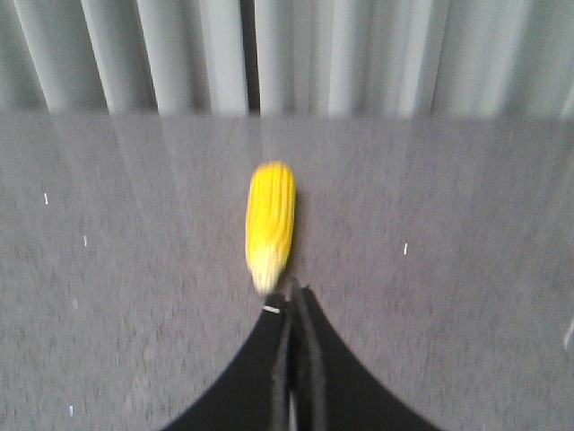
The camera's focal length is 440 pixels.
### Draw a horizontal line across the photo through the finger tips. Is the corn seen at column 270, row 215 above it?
Yes.

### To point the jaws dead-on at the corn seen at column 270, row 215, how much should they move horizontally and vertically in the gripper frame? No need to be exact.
It's 1 in to the left and 4 in down in the gripper's frame.

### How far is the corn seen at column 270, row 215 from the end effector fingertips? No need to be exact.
I estimate 13 in.

